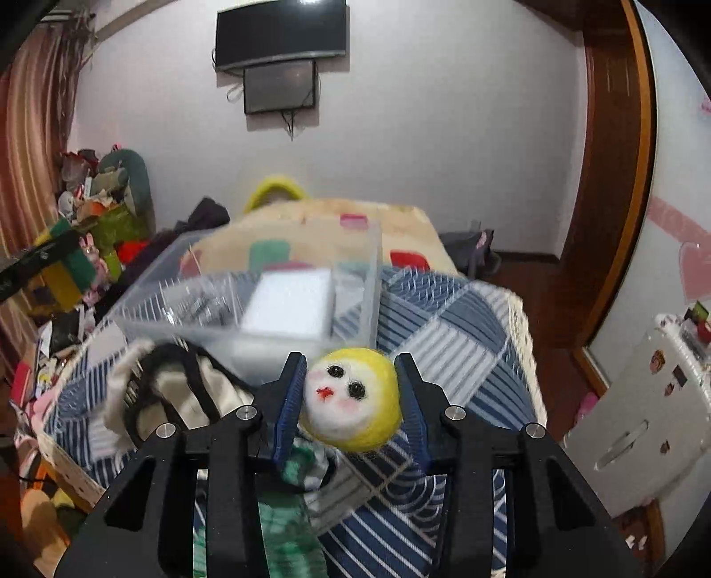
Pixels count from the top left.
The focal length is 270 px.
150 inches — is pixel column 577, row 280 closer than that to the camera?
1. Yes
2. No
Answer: 1
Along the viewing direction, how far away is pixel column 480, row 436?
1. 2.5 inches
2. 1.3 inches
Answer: 1
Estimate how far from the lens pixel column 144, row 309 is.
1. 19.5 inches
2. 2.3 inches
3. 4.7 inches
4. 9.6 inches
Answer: 4
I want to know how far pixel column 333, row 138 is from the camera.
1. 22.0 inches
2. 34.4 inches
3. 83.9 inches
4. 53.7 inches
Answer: 4
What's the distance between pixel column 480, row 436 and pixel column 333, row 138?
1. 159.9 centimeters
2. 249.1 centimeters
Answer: 1
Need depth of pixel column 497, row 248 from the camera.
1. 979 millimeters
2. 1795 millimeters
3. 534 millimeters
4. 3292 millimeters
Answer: 2
